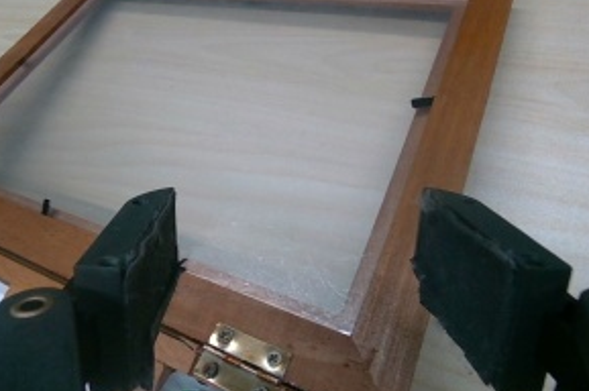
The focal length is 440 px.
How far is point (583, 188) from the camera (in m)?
0.162
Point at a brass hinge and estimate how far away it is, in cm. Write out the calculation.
Position in the image: (241, 363)
Endpoints: (199, 350), (280, 383)
Span in pixels = sqrt((280 - 199)^2 + (383 - 350)^2) = 87 px
Physical span ≈ 2.5 cm
Depth = focal length * physical span / span in pixels = 440 * 2.5 / 87 = 12.6 cm
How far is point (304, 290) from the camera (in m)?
0.174
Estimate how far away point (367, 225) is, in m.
0.179
